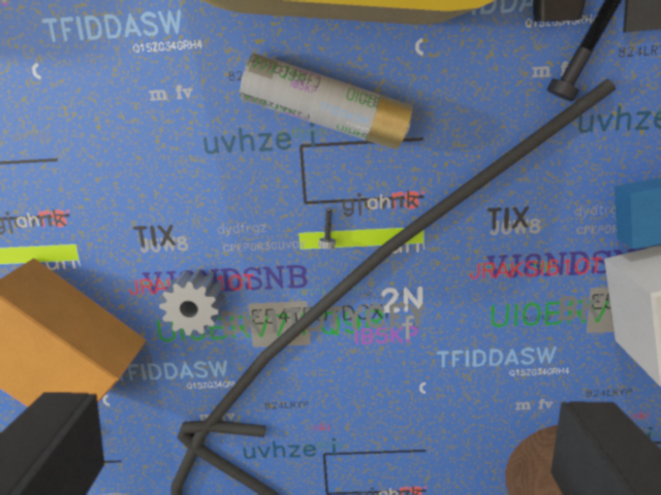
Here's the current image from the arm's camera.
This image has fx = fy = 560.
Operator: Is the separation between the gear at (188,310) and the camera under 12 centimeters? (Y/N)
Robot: N.
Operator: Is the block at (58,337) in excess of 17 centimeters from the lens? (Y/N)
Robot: Y.
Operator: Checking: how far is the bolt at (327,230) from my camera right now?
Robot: 24.1 centimeters.
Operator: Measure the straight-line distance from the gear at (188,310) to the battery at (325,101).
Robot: 10.9 centimeters.
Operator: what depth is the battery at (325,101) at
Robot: 21.1 centimeters.
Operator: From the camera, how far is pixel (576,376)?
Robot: 26.6 centimeters.
